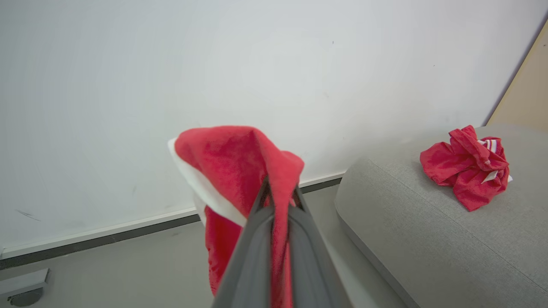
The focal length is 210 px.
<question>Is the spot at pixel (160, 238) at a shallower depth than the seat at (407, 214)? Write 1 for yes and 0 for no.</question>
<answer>0</answer>
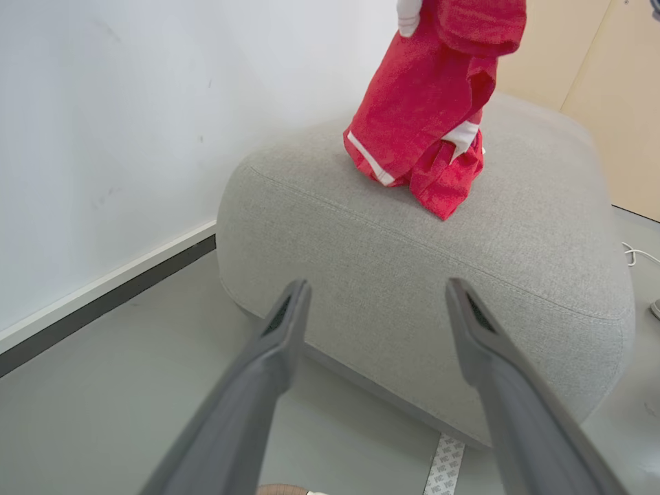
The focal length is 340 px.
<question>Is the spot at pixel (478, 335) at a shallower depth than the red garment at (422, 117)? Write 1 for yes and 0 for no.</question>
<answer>1</answer>
